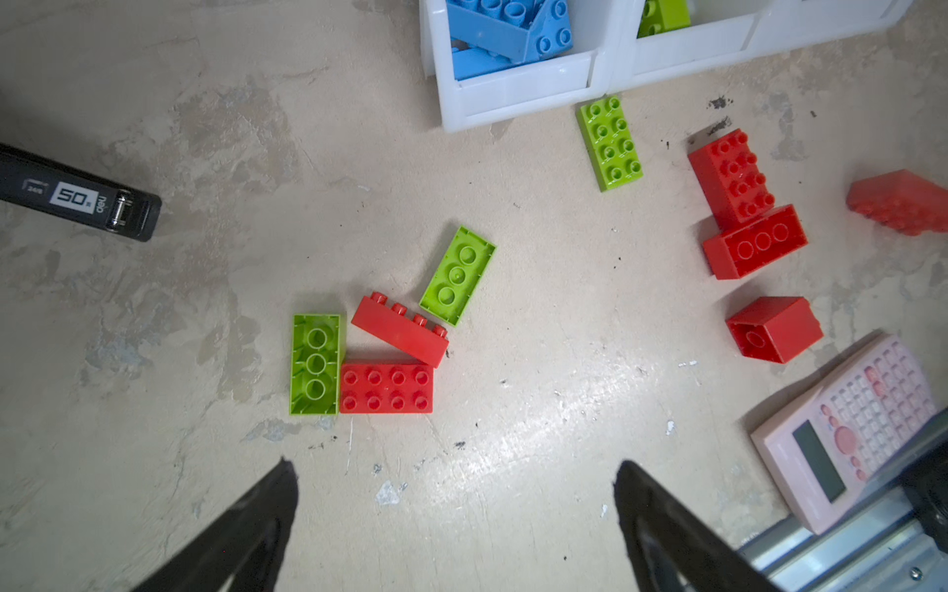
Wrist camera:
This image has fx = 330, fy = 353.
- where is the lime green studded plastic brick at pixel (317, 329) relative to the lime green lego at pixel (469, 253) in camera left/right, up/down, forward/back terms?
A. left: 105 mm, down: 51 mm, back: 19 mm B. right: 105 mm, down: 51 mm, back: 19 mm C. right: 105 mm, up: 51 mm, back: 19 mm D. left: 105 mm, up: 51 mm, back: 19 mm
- A
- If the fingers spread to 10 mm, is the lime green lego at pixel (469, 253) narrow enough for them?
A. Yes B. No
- B
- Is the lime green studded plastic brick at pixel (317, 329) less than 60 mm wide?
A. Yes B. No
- A
